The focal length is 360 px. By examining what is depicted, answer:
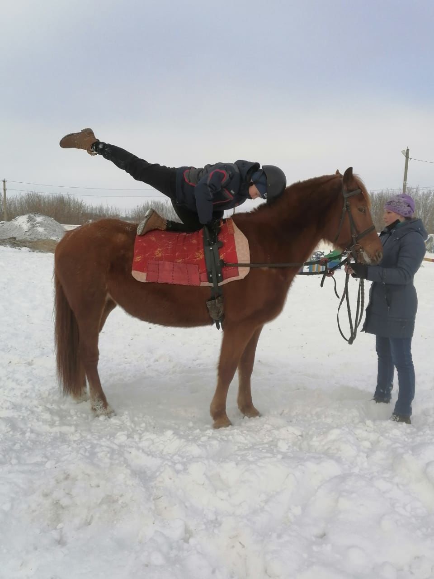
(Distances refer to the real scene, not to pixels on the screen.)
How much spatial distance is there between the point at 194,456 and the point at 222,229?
194 centimetres

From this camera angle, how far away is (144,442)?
2.93 meters

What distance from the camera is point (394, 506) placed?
210 cm

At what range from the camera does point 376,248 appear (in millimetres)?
3184

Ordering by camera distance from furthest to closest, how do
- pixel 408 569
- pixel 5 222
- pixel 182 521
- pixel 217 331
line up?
1. pixel 5 222
2. pixel 217 331
3. pixel 182 521
4. pixel 408 569

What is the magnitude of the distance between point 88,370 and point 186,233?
1711 millimetres

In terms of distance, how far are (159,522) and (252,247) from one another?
222 cm

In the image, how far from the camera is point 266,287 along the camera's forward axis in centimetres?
328

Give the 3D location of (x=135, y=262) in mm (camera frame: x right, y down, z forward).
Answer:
(-750, -253, 3361)

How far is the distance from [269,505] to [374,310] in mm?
2148

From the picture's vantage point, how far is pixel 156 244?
3416 millimetres

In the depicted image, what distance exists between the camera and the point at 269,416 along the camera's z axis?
352cm

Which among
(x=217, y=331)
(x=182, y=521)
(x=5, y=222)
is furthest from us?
(x=5, y=222)

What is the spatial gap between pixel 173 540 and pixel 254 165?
2.86 metres

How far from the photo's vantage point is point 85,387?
392 cm

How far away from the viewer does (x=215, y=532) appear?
6.61 feet

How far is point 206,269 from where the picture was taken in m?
3.26

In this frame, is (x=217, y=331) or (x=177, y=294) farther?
(x=217, y=331)

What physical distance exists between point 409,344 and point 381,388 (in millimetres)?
652

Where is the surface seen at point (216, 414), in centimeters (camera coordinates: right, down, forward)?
(0, 117, 340)

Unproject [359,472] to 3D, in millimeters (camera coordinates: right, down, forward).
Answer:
(948, 1222, 2424)

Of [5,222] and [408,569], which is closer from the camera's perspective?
[408,569]
